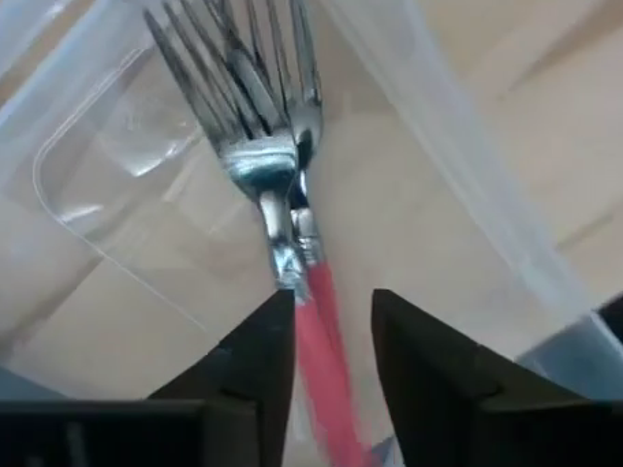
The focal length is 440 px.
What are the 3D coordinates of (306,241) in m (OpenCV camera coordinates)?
(-0.002, 0.003, 0.158)

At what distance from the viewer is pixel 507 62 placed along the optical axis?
15.0cm

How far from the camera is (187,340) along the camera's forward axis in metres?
0.197

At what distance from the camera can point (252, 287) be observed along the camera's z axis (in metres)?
0.186

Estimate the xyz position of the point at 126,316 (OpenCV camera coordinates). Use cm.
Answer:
(-7.9, 3.5, 18.6)

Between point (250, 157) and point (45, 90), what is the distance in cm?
6.8

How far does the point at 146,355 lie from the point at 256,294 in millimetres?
61

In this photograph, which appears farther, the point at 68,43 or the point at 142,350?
the point at 142,350

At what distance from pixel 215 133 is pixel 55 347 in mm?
127

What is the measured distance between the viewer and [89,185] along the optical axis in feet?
0.505

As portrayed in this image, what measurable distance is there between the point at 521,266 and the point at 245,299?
0.123m

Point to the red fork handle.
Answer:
[320,346]

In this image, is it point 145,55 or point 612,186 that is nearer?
point 145,55

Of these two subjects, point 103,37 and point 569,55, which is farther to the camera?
point 569,55

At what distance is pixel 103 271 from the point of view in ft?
0.568

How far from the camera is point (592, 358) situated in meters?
0.239

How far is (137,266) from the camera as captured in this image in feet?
0.571

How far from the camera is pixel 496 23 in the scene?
0.471ft
